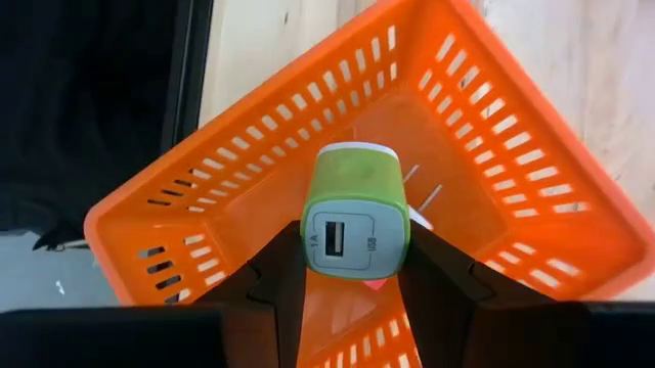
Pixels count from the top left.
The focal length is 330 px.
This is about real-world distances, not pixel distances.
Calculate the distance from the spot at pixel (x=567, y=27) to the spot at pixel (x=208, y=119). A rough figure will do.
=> 19 cm
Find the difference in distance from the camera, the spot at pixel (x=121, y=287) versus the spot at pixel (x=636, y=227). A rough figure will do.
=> 3 cm
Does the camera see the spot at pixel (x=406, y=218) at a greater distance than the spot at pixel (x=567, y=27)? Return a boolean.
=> False
